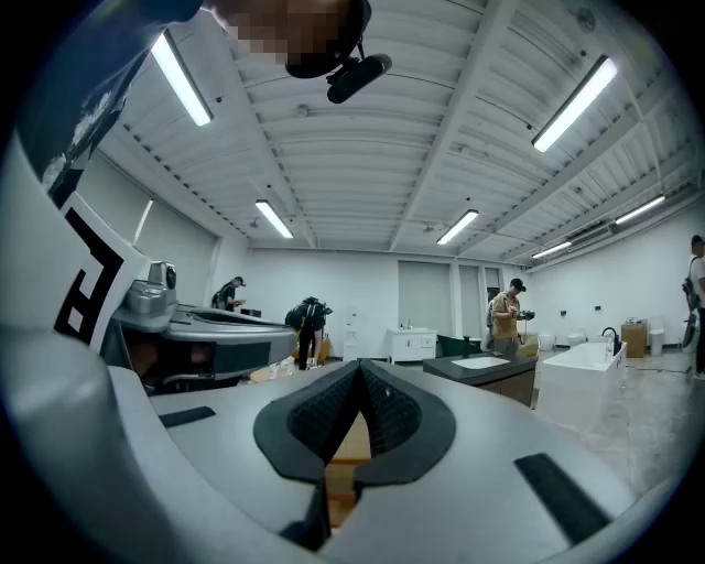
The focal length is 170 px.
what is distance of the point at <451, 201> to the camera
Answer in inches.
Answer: Approx. 89.2 in.
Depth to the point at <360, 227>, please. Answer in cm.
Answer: Approx. 333.0 cm.
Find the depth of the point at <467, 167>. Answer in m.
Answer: Approx. 1.609 m.
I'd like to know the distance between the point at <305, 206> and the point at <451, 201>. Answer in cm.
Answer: Approx. 238.7 cm.
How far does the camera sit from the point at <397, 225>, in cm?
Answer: Approx. 316.1 cm.
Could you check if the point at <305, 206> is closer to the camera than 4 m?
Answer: Yes.
